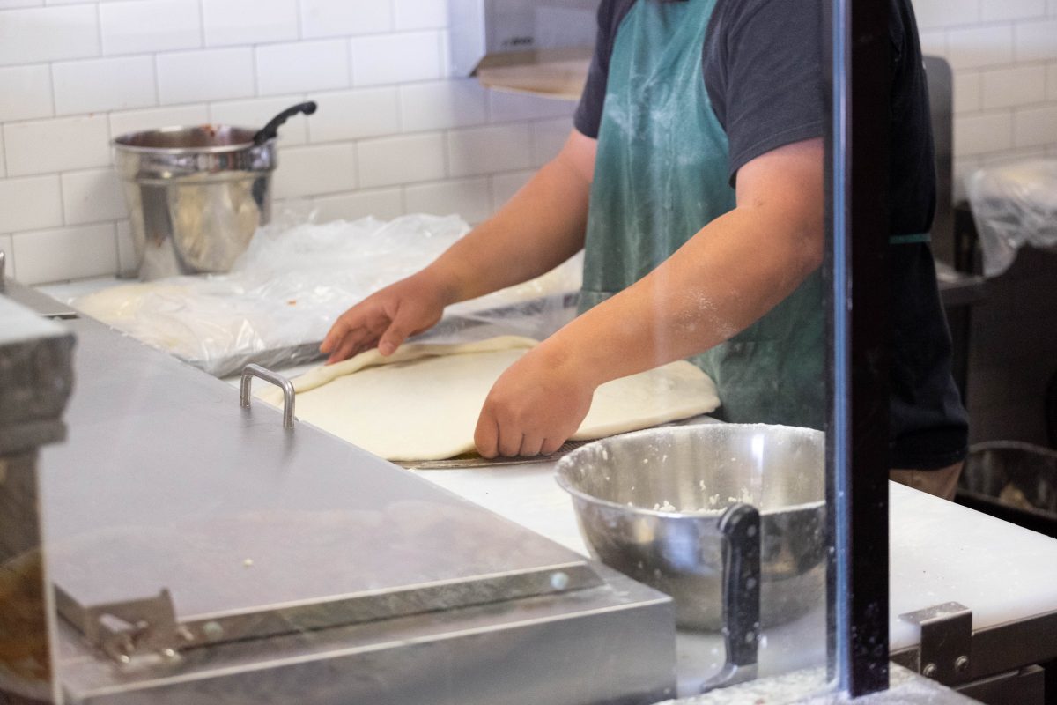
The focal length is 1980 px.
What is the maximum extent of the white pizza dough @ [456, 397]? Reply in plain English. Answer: Probably 0.52 meters.
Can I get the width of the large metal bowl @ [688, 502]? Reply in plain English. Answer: Close to 0.27 meters.
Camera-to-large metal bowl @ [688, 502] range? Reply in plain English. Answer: Roughly 2.06 meters from the viewpoint.
